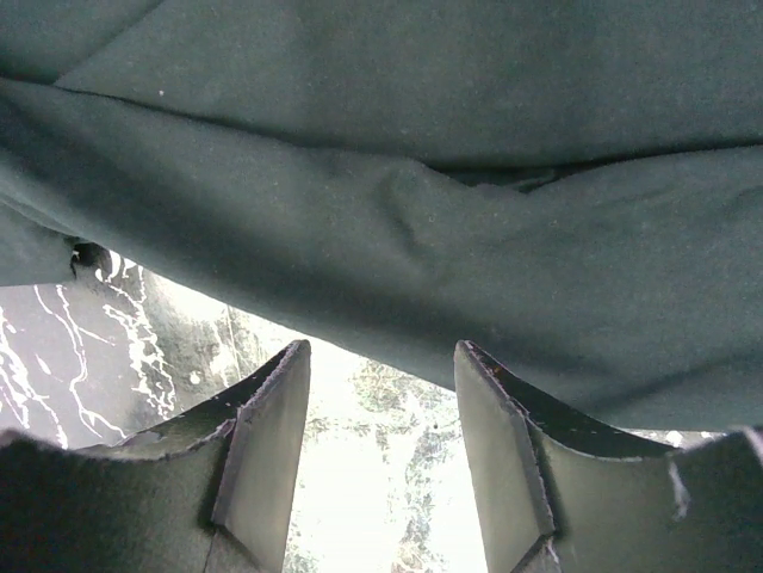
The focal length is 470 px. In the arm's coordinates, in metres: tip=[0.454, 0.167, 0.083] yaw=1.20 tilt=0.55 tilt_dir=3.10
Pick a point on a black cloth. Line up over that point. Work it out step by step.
Black cloth: pixel (398, 179)
Going straight down, the gripper lands at: (412, 280)
Error right in the picture ≈ -0.005 m
Error up in the picture ≈ 0.045 m
Picture right, in the arm's axes = (cos(yaw), sin(yaw)) = (cos(1.20), sin(1.20)) = (0.362, 0.932)
Picture up, in the arm's axes = (-sin(yaw), cos(yaw)) = (-0.932, 0.362)
Move = error right × picture right + error up × picture up = -0.005 × (0.362, 0.932) + 0.045 × (-0.932, 0.362) = (-0.044, 0.012) m
Goal = tip + move = (0.454, 0.167) + (-0.044, 0.012) = (0.410, 0.179) m
Distance to move = √((-0.044)² + 0.012²) = 0.046 m
Lined up to begin with (within 0.02 m)? 0.046 ≥ 0.02, so no
